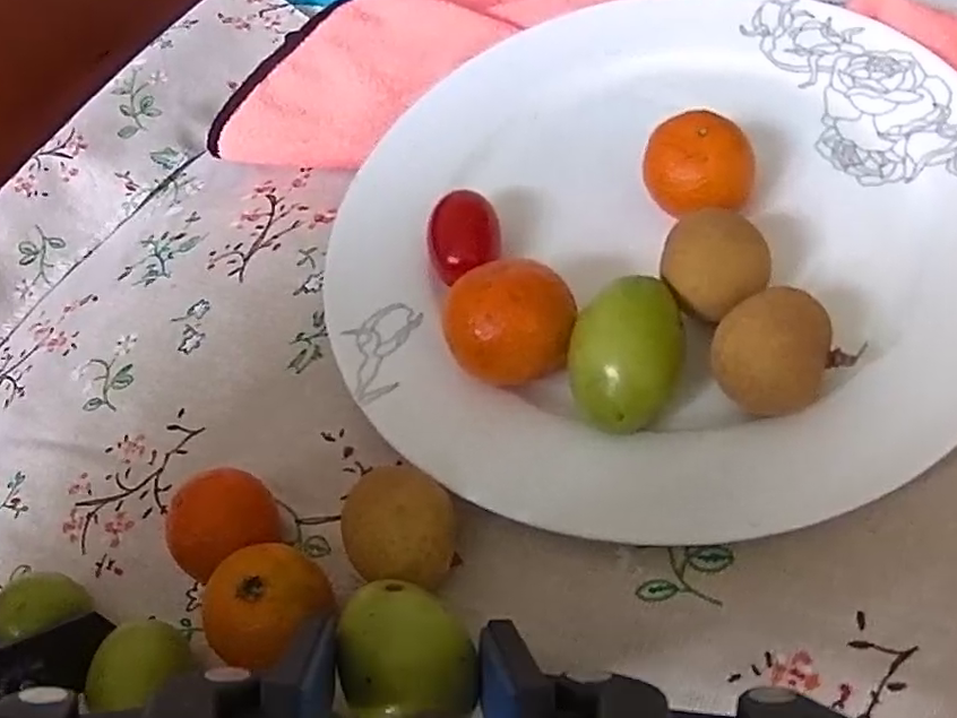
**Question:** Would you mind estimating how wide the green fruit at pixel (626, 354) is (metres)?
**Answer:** 0.026

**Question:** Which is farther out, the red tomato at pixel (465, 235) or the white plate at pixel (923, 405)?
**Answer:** red tomato

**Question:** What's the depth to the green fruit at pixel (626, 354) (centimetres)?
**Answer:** 17.7

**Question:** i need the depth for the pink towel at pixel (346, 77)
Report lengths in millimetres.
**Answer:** 301

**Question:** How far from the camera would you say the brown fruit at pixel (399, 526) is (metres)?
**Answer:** 0.181

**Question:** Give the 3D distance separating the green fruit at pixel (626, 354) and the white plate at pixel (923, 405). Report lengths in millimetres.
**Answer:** 69

